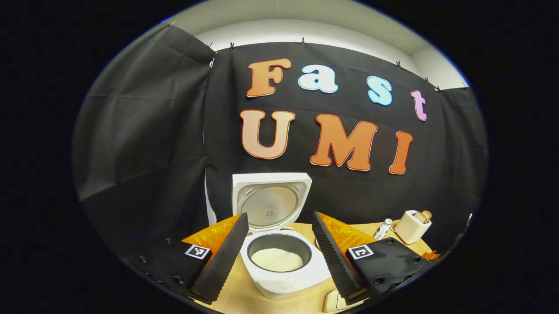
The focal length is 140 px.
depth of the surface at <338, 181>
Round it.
27 inches
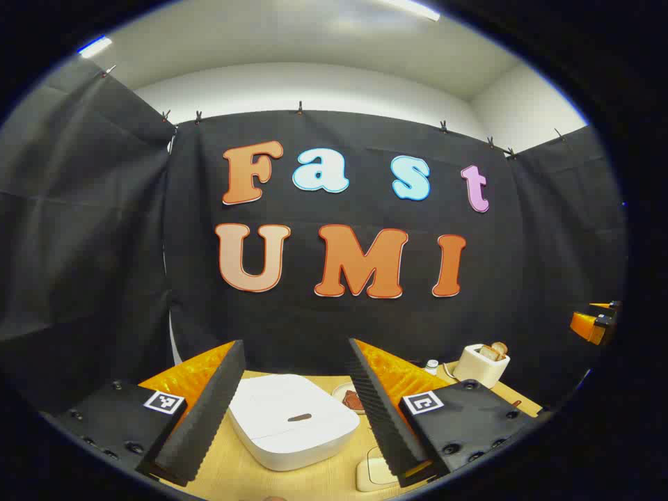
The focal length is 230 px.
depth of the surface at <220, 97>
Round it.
31 inches
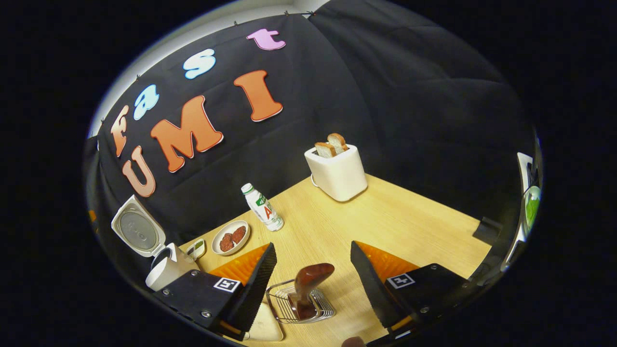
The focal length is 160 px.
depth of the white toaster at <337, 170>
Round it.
15 inches
